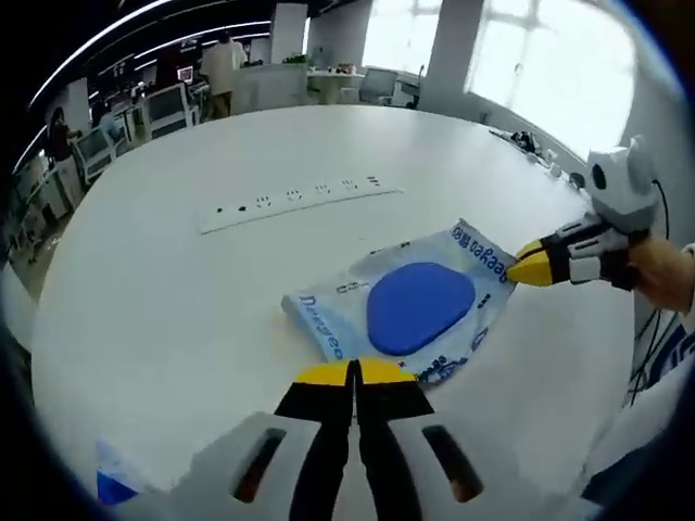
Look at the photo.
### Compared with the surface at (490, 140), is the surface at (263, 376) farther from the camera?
nope

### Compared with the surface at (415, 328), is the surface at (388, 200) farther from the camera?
yep

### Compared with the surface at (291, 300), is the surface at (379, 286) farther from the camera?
yep

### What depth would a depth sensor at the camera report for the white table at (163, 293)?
6.8 inches

